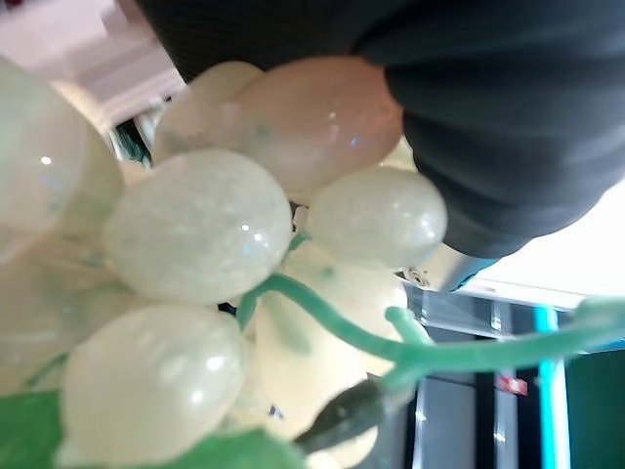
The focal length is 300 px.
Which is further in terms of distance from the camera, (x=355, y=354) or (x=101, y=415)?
(x=355, y=354)

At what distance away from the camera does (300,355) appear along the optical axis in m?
0.086

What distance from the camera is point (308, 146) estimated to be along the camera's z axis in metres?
0.064

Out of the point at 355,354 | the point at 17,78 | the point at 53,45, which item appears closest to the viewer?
the point at 17,78

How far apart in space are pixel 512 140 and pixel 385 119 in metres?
0.024

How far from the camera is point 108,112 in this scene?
349 mm

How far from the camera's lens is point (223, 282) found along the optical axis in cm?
6.1

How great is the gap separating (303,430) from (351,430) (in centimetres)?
1.1

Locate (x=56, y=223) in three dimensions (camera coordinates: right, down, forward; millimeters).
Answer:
(-53, -6, 62)

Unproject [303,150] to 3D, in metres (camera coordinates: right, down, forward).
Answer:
(-0.003, -0.021, 0.064)

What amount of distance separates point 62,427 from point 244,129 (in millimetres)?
72

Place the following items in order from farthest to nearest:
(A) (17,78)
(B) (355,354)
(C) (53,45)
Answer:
(C) (53,45) → (B) (355,354) → (A) (17,78)

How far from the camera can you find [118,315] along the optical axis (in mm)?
64

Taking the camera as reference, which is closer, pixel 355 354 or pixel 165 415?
pixel 165 415

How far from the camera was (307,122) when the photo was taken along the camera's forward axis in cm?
6.2

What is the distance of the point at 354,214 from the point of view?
69mm

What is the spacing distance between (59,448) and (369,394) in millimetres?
66

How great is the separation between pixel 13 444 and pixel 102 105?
39.2cm

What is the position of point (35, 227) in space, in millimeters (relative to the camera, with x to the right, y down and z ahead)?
(-56, -5, 60)

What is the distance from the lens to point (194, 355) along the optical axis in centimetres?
6.1

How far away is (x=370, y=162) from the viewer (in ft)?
0.217

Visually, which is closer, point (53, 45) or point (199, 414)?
point (199, 414)

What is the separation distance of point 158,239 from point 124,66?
0.429 meters
